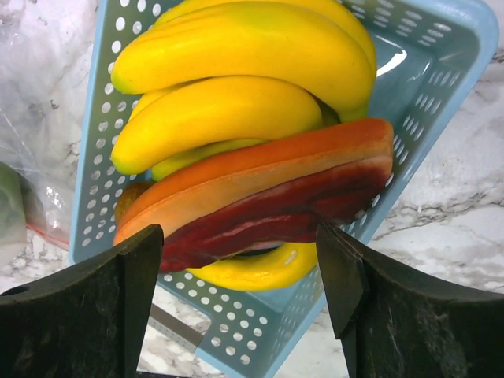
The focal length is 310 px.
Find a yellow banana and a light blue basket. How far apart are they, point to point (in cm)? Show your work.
Yellow banana: at (280, 41), depth ≈ 14.9 cm
Light blue basket: at (436, 45), depth ≈ 18.0 cm
Difference in the image plane ≈ 9.6 cm
Depth difference = 18.0 - 14.9 = 3.1 cm
Distance = √(difference in the image plane² + depth difference²) = √(9.6² + 3.1²) = 10.1 cm
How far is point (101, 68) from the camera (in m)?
0.21
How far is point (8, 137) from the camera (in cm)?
38.3
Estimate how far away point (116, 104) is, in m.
0.23
